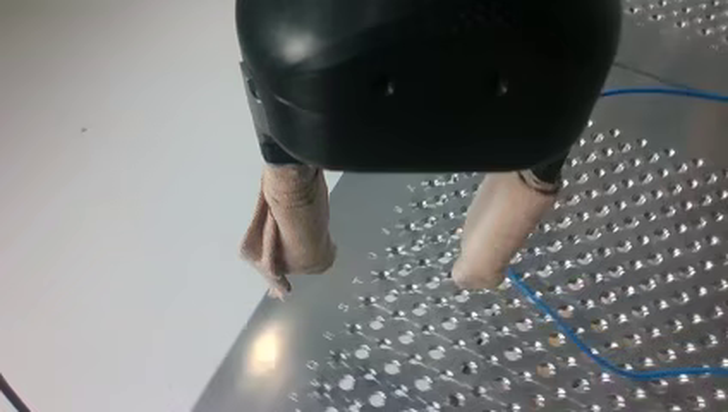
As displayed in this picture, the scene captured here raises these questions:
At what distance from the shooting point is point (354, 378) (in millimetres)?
301

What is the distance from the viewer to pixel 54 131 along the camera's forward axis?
400 millimetres

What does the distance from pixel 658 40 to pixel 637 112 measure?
0.275 ft

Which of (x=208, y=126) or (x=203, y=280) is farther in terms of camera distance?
(x=208, y=126)

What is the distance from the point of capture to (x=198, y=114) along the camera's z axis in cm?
40.5

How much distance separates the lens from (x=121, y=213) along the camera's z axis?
0.361m

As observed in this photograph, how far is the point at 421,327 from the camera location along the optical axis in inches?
12.43

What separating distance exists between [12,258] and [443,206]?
0.952 ft

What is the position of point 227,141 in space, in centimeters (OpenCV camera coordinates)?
(-10.7, -6.0, 39.1)

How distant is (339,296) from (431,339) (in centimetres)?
6.3

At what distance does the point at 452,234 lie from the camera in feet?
1.144

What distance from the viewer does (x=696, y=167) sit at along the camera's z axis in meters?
0.367

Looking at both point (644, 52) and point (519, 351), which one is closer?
point (519, 351)

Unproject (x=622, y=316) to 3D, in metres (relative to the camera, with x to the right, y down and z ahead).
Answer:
(0.153, 0.057, 0.317)

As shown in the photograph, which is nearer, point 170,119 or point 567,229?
point 567,229

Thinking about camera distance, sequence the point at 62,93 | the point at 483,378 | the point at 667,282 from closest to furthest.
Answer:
1. the point at 483,378
2. the point at 667,282
3. the point at 62,93

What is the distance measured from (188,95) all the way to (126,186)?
3.59 inches

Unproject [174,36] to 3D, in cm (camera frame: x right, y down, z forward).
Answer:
(-16.8, -15.9, 45.0)

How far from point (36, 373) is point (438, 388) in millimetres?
236

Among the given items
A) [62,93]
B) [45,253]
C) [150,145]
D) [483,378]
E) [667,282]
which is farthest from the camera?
[62,93]

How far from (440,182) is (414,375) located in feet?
0.446

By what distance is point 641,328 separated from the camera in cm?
31.2

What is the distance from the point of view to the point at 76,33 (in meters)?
0.455
